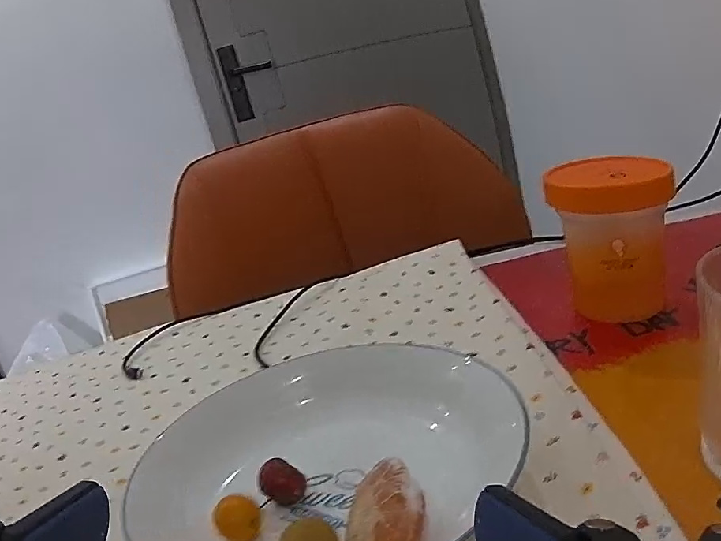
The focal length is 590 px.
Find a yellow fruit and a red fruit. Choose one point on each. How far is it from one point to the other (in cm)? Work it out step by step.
Yellow fruit: at (239, 518), depth ≈ 27.2 cm
Red fruit: at (282, 483), depth ≈ 28.7 cm
Gap across the image ≈ 2.5 cm
Depth gap = 28.7 − 27.2 = 1.5 cm
Distance = √(gap across the image² + depth gap²) = √(2.5² + 1.5²) = 2.9 cm
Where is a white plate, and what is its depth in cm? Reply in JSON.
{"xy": [335, 412], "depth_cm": 35.2}
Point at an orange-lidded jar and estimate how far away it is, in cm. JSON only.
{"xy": [611, 202], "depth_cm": 33.4}
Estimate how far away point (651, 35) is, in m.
0.764
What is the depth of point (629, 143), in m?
0.988
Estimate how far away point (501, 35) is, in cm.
141.3
